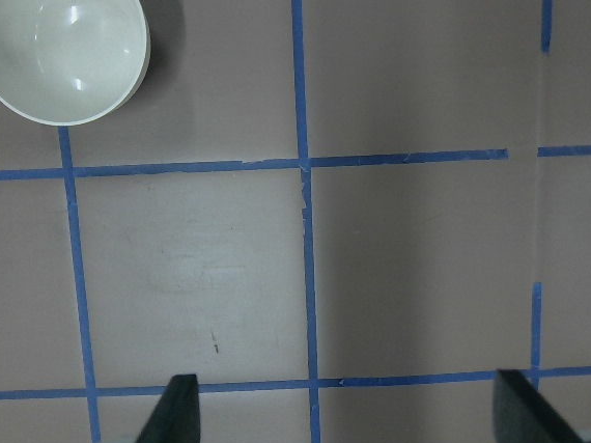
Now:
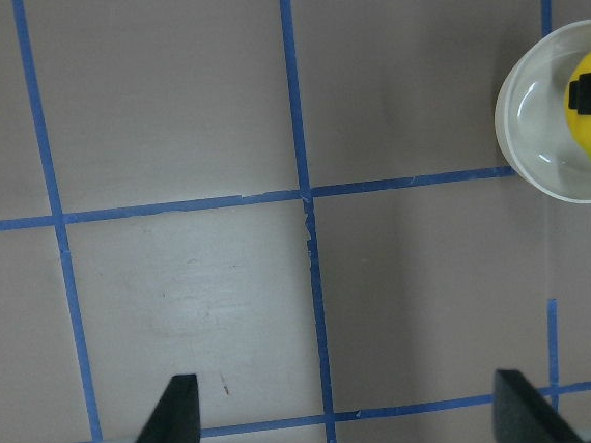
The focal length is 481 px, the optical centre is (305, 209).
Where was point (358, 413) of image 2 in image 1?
[341, 381]
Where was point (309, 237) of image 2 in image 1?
[305, 205]
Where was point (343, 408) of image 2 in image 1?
[327, 374]
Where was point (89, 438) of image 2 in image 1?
[83, 385]
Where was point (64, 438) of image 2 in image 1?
[59, 383]
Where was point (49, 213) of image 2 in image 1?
[60, 165]
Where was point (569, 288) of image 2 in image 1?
[555, 273]
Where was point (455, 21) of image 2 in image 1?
[458, 5]
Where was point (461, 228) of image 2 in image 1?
[452, 207]
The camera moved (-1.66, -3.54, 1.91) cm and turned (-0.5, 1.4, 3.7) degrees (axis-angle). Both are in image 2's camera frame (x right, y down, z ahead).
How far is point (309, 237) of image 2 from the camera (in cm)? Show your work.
Same point in image 1: (305, 205)
Lens distortion: small
With the camera's turn undone = (305, 205) rotated by (0.5, -1.4, -3.7) degrees = (293, 201)
Disparity in y = 201 - 237 = -36 px
Pixels from centre = 201 - 209 = -8 px
Depth = (focal length · move down - pixels from centre · move ahead) / disparity = (481 · (-3.54) - (-8) · 1.91) / (-36) = (-1702.74 - (-15.28)) / (-36) = -1687.46 / (-36) = 46.9 cm
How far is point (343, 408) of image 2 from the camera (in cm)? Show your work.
Same point in image 1: (327, 374)
Lens distortion: small
With the camera's turn undone = (327, 374) rotated by (0.5, -1.4, -3.7) degrees = (326, 368)
Disparity in y = 368 - 408 = -40 px
Pixels from centre = 368 - 209 = 159 px
Depth = (focal length · move down - pixels from centre · move ahead) / disparity = (481 · (-3.54) - 159 · 1.91) / (-40) = (-1702.74 - 303.69) / (-40) = -2006.43 / (-40) = 50.2 cm
